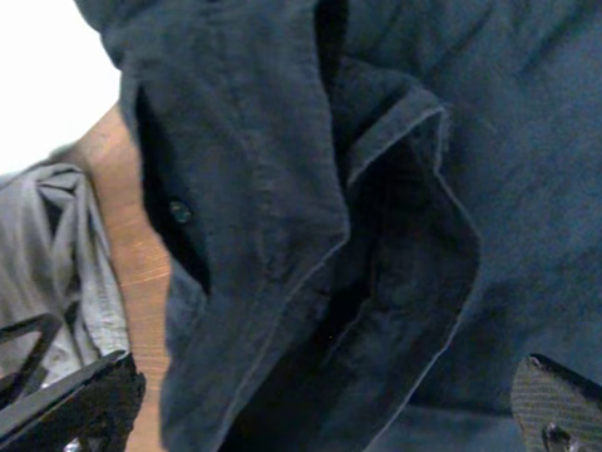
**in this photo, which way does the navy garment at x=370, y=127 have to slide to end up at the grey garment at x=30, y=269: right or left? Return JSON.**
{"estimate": "left"}

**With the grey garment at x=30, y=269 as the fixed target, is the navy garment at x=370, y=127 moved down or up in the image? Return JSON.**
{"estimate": "down"}

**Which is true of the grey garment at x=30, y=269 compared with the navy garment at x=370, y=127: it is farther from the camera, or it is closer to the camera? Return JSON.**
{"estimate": "farther"}

